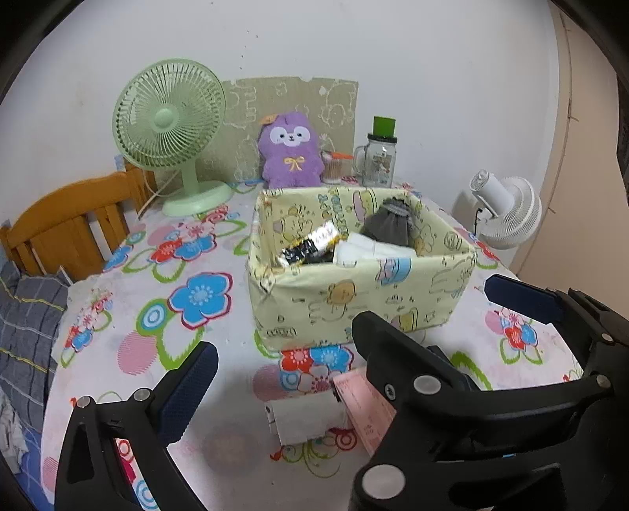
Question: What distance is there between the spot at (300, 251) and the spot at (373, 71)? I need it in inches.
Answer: 23.2 inches

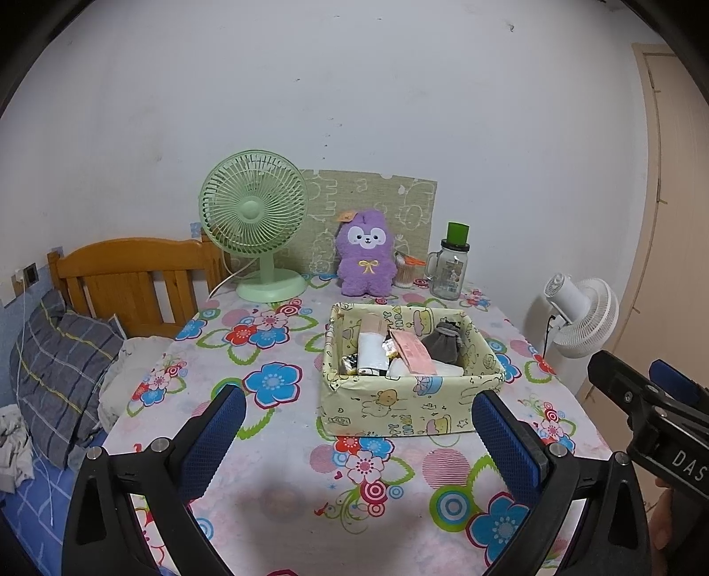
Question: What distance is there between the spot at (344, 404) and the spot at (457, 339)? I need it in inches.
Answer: 7.3 inches

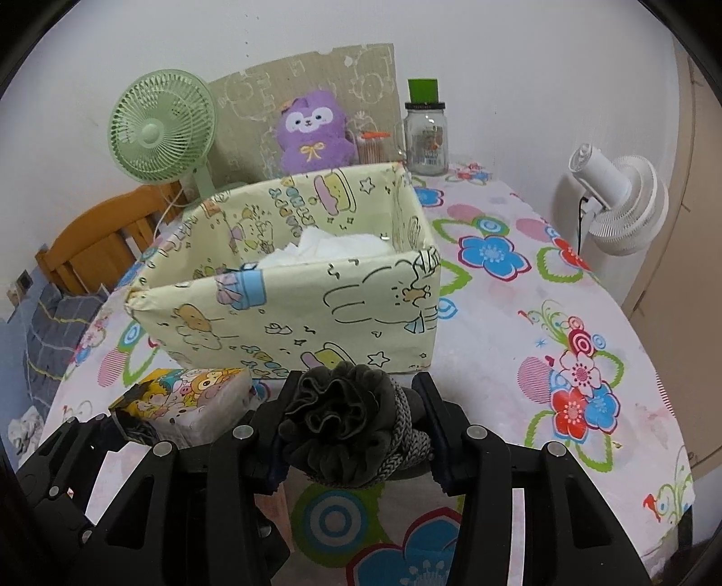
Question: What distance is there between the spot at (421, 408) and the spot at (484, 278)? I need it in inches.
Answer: 7.6 inches

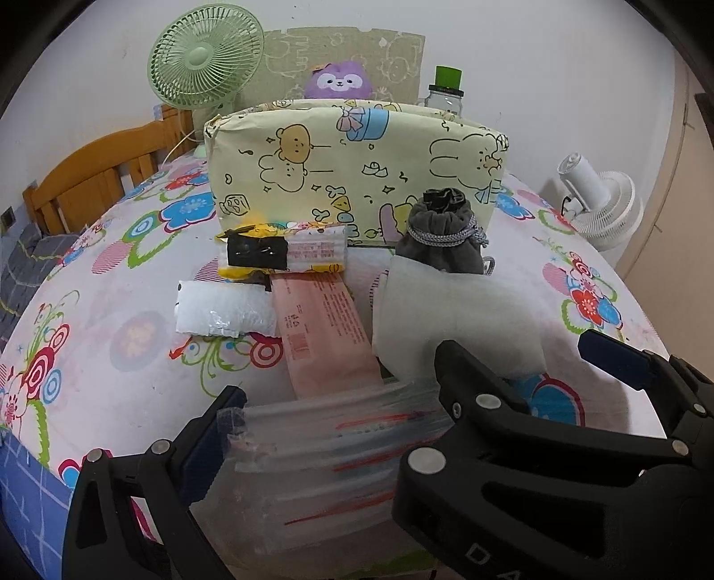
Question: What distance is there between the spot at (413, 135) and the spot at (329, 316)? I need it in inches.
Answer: 4.4 inches

